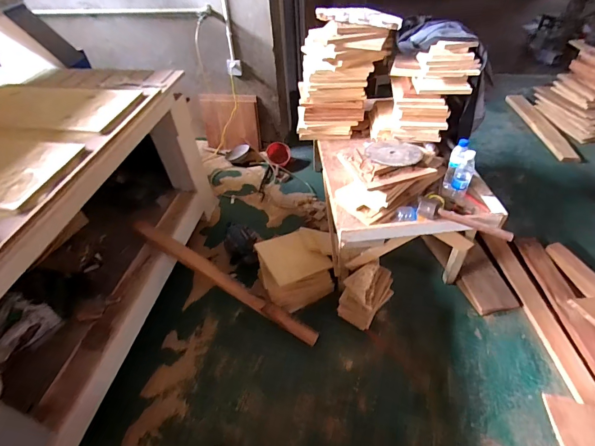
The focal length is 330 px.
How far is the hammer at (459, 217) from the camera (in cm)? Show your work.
Opposite edges: (418, 208), (512, 233)
Physical size across the line of sight ~ 35.9 cm
Size in the image = sqrt((512 - 418)**2 + (233 - 208)**2) = 97 px
Distance from the camera = focal length * physical size / size in the image = 330 * 35.9 / 97 = 122.1 cm
